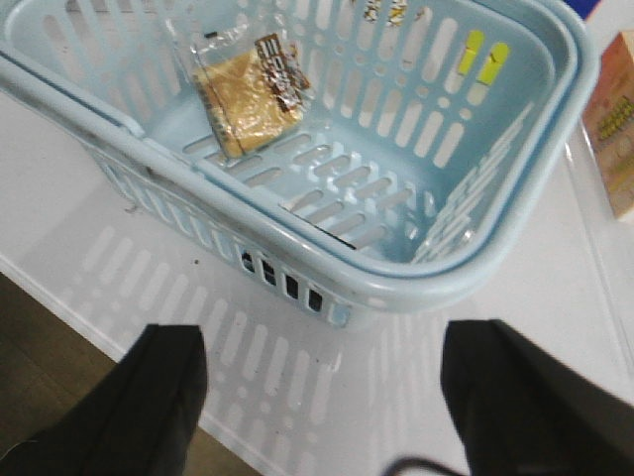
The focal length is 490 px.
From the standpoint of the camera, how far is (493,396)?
0.086m

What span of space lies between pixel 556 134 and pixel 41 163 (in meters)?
0.406

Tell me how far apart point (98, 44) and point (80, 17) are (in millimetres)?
19

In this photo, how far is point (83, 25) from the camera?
337 millimetres

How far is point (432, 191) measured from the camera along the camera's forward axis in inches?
17.20

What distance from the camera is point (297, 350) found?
0.371 metres

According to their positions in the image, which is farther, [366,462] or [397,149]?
[397,149]

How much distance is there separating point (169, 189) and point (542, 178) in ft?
0.575

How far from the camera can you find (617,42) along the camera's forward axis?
439 mm

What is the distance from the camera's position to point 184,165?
0.225m

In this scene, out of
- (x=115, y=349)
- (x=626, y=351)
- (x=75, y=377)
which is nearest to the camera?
(x=115, y=349)

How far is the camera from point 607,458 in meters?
0.066

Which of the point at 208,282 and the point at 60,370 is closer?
the point at 208,282

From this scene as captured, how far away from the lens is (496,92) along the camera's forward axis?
13.33 inches

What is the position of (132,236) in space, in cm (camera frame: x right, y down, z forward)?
(-15.0, 0.8, 40.6)

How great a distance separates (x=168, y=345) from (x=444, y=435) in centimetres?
30.5

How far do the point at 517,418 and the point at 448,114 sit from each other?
1.079ft

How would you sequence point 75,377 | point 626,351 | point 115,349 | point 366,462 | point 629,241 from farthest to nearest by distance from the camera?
1. point 75,377
2. point 629,241
3. point 626,351
4. point 115,349
5. point 366,462

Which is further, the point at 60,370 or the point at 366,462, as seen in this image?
the point at 60,370

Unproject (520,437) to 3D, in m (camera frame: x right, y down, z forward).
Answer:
(0.032, 0.033, 0.077)

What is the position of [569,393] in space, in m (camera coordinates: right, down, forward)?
(0.041, 0.027, 0.080)

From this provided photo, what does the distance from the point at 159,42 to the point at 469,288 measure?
0.319m

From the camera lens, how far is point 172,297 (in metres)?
0.384
